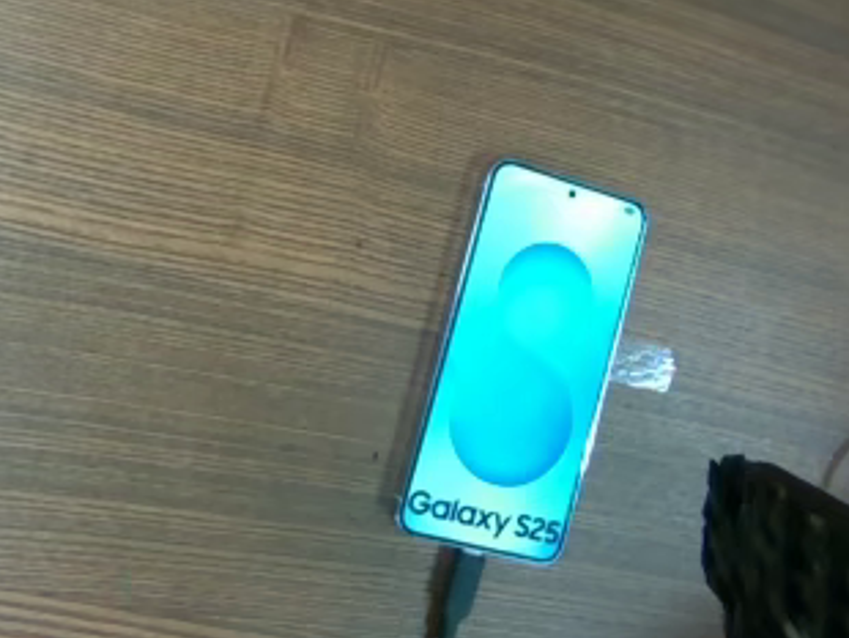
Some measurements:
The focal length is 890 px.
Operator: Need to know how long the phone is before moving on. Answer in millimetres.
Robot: 145
